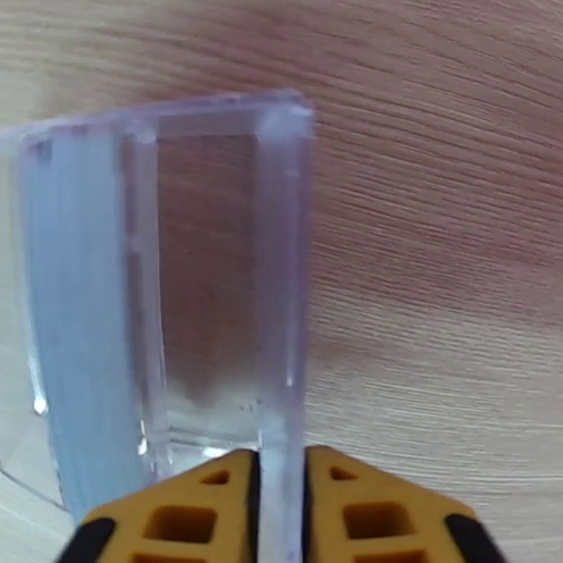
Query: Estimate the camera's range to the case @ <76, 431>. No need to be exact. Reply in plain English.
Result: Maybe 8 cm.
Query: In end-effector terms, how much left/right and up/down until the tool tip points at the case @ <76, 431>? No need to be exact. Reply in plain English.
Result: Needs 4 cm left and 1 cm up to point at the case @ <76, 431>.
